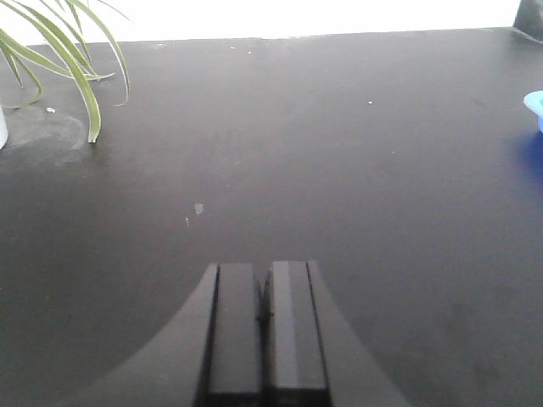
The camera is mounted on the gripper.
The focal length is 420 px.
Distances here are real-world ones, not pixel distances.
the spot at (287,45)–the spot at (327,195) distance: 422 millimeters
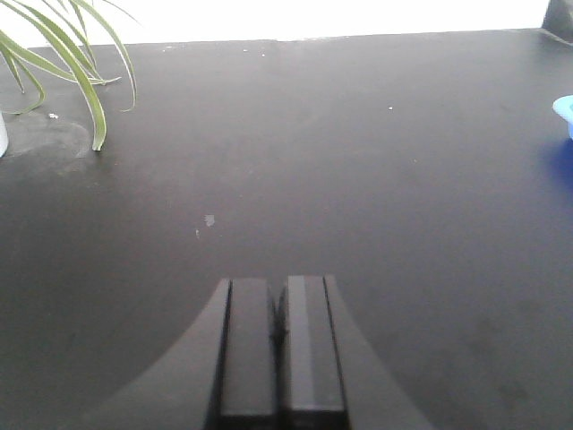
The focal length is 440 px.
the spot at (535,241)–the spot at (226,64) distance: 480 millimeters
